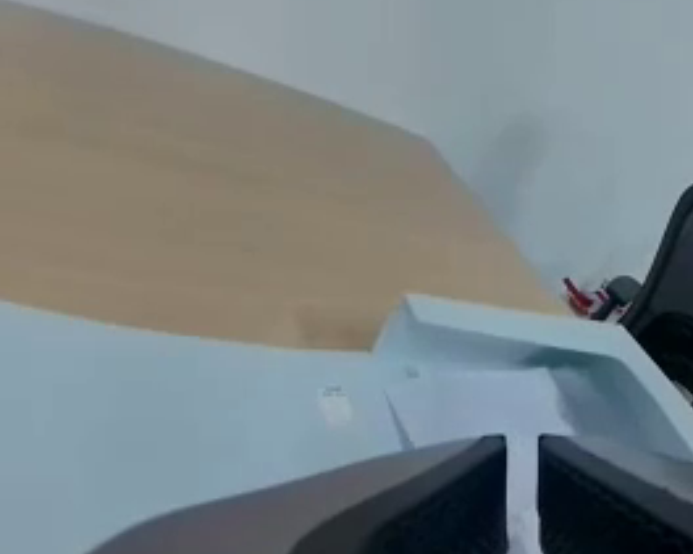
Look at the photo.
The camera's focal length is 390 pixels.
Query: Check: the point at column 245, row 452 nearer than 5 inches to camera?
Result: No
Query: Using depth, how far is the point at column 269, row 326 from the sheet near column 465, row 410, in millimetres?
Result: I'd say 140 millimetres.
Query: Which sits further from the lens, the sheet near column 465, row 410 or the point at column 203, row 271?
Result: That's the point at column 203, row 271.
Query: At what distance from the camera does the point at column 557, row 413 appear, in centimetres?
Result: Looks like 26.4 centimetres.
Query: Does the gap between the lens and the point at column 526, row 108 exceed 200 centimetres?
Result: No
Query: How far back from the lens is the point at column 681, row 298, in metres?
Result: 0.606 metres.
